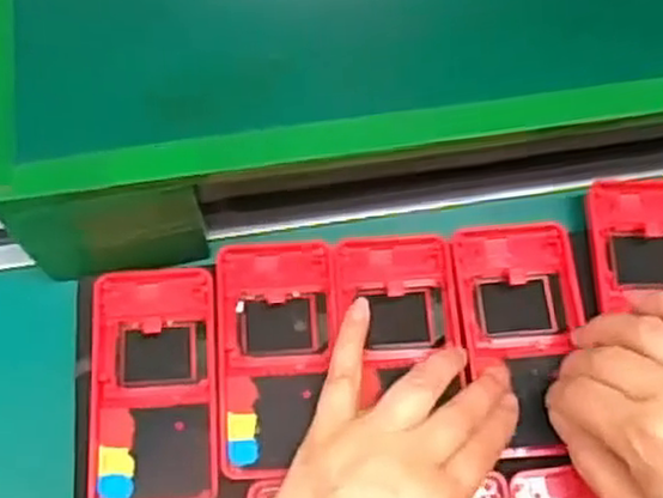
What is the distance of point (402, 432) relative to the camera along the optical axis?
14.90 inches

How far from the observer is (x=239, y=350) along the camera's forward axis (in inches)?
17.81

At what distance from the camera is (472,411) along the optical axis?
40.5 cm

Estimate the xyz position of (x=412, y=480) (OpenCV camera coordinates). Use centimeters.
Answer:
(3.4, 9.8, 36.5)

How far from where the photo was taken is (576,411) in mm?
392

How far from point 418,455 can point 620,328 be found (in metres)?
0.117

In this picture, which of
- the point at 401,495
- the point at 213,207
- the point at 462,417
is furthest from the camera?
the point at 213,207

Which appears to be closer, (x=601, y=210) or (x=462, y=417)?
(x=462, y=417)

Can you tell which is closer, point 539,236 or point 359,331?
point 359,331

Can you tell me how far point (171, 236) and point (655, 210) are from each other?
267 mm

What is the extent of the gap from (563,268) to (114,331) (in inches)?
9.49

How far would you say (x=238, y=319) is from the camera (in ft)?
1.503

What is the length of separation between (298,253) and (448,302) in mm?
86

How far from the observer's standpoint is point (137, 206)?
17.03 inches

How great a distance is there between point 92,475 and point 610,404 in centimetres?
24.6

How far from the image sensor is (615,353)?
0.393 metres

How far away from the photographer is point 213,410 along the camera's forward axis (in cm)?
43.1

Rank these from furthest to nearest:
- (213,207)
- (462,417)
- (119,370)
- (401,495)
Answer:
(213,207) > (119,370) > (462,417) > (401,495)

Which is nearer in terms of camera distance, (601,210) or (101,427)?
(101,427)

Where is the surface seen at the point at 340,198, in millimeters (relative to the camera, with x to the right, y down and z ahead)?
(6, -32, 539)

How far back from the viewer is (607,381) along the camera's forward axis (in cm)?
38.5

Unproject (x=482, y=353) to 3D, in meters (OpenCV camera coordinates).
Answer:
(0.078, 0.054, 0.446)

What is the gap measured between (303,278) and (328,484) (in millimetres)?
130
